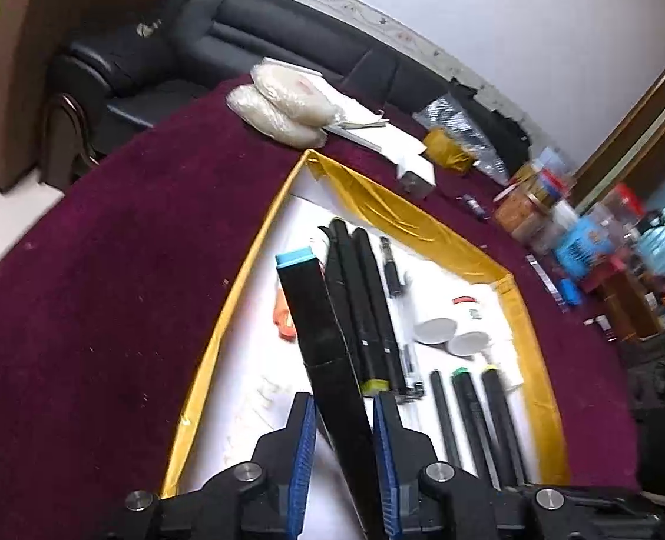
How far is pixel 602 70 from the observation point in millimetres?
1309

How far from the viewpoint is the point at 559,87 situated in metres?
1.452

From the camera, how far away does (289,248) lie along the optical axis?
241mm

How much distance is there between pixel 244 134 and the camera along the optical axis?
12.86 inches

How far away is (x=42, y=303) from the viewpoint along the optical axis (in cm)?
12.6

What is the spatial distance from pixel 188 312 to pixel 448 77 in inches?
70.08

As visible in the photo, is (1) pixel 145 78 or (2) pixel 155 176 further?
(1) pixel 145 78

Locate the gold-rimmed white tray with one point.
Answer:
[227,349]

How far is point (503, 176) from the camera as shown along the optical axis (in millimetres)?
1393

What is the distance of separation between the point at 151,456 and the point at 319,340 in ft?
0.270

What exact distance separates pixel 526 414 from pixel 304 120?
33.8 cm

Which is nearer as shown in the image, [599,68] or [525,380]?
[525,380]

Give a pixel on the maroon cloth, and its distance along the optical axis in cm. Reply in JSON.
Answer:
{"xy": [68, 335], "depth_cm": 12.4}

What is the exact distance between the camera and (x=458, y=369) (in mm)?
231

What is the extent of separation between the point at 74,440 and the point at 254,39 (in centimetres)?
152.5

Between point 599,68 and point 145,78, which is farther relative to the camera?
point 599,68

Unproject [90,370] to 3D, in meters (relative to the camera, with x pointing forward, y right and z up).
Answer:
(0.121, -0.100, -0.038)

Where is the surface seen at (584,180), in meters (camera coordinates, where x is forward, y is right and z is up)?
(1.507, 1.281, 0.501)

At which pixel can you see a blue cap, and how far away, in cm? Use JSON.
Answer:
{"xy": [296, 259], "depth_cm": 10.4}

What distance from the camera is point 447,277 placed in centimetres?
32.2
